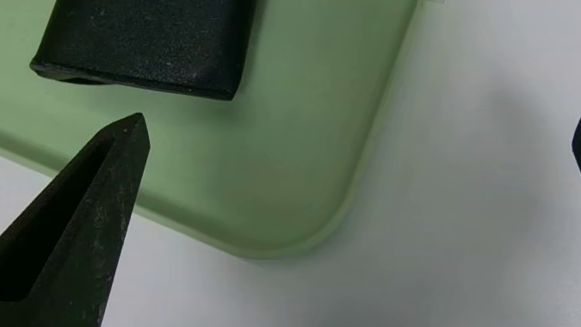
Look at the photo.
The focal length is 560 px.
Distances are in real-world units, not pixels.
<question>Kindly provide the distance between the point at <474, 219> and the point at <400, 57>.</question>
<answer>That's roughly 0.062 meters.</answer>
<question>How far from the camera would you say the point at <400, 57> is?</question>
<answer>Roughly 0.198 meters from the viewpoint.</answer>
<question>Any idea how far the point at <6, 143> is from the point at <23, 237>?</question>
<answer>About 0.174 meters apart.</answer>
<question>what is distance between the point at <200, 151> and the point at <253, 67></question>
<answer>About 0.038 meters.</answer>
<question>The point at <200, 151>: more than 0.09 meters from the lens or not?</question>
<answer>yes</answer>
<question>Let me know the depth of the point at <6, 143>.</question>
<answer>About 0.239 meters from the camera.</answer>
